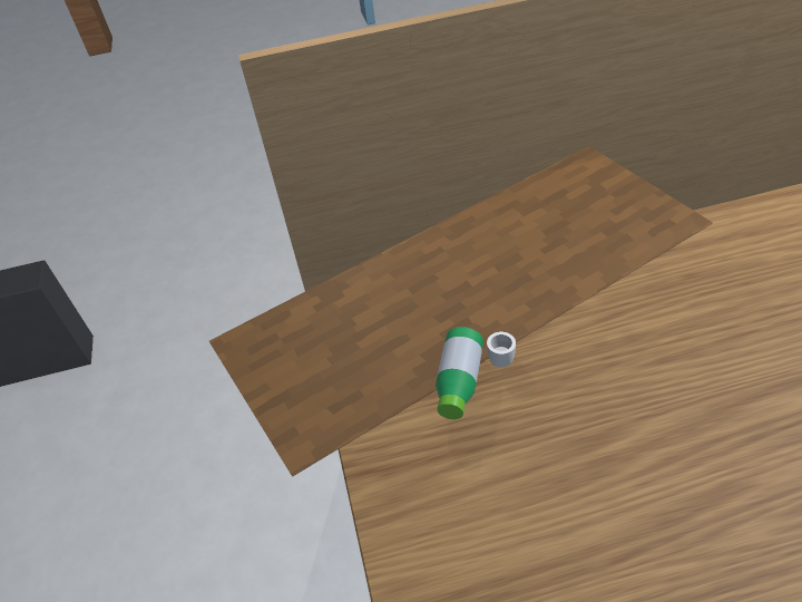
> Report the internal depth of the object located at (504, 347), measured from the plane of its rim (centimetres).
2.2
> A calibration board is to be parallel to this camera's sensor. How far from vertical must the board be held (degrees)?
46
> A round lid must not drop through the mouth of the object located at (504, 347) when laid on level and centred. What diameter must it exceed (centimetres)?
2.6
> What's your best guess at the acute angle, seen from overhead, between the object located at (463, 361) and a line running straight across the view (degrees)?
78
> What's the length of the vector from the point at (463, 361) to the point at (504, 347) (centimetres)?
7.9
